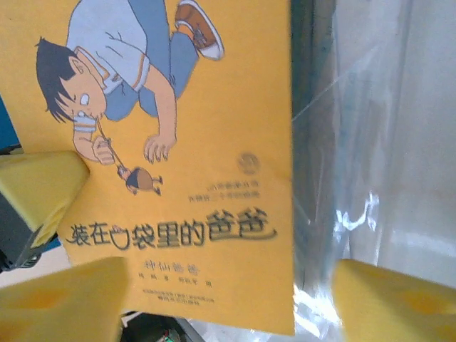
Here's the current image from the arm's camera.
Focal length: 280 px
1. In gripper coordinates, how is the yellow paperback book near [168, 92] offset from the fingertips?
Left by 1.0 inches, up by 2.0 inches, forward by 1.8 inches
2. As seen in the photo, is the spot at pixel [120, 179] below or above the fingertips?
Above
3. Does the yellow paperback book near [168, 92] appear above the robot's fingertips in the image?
Yes
